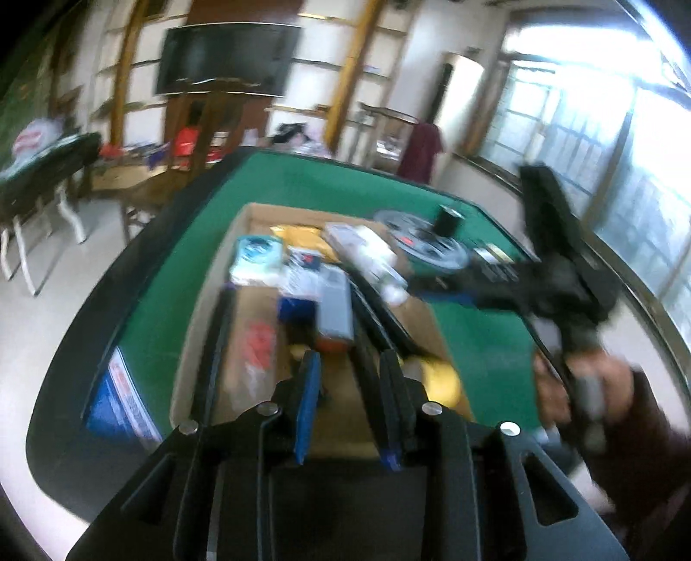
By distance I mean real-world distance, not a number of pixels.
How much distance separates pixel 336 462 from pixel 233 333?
0.130 m

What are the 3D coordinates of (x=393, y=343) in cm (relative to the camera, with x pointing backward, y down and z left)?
(-24.3, 4.8, -4.4)

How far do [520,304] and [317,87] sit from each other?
7.734 feet

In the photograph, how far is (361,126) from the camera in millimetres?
1891

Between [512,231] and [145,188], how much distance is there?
2.054 metres

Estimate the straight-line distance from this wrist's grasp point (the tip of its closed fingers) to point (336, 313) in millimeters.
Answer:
93

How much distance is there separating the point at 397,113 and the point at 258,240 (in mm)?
1341

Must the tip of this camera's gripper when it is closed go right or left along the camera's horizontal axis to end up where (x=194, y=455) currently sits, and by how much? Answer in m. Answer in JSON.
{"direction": "left", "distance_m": 0.041}

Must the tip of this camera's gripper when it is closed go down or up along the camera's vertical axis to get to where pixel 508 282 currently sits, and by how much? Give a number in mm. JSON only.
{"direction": "up", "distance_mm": 41}

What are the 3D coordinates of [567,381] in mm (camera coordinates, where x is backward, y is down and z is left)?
(-130, 62, -155)

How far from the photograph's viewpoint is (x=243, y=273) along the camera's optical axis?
0.245m

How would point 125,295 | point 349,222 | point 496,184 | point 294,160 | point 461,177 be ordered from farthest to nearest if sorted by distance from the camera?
point 461,177 > point 496,184 > point 294,160 > point 349,222 > point 125,295

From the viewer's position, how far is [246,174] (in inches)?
19.89

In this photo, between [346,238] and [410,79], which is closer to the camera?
[346,238]

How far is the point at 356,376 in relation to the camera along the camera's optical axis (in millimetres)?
209

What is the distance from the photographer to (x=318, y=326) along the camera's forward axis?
205 mm

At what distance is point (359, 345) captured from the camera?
0.224 m

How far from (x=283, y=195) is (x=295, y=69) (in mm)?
2013

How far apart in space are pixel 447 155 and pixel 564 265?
225.5 centimetres

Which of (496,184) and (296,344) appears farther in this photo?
(496,184)

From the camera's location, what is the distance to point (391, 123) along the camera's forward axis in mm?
1224

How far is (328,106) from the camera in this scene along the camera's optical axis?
182.9 cm

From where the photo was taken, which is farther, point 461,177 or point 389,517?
point 461,177

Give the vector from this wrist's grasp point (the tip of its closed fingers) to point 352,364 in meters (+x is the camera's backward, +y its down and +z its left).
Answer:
(-0.086, 0.026, -0.005)

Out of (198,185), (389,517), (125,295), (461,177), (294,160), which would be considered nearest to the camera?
(389,517)

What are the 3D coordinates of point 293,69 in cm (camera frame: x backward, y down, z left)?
(-157.1, -183.1, 43.3)

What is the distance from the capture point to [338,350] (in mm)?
219
